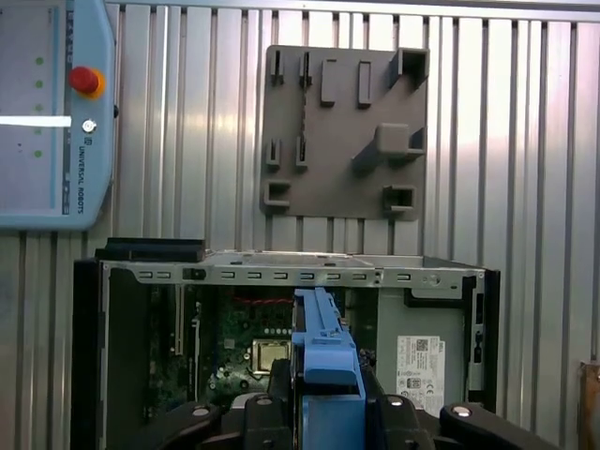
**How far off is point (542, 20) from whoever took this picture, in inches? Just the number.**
19.2

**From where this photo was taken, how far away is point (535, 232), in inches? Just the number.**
19.2

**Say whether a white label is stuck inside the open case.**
Yes, on the right side

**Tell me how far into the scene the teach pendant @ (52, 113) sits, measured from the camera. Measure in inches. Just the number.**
17.2

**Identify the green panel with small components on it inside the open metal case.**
It is a computer motherboard.

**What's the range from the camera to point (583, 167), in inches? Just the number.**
19.2

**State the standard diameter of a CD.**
A standard CD is 12 centimetres across.

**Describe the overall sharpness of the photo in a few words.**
Slightly soft and a bit grainy

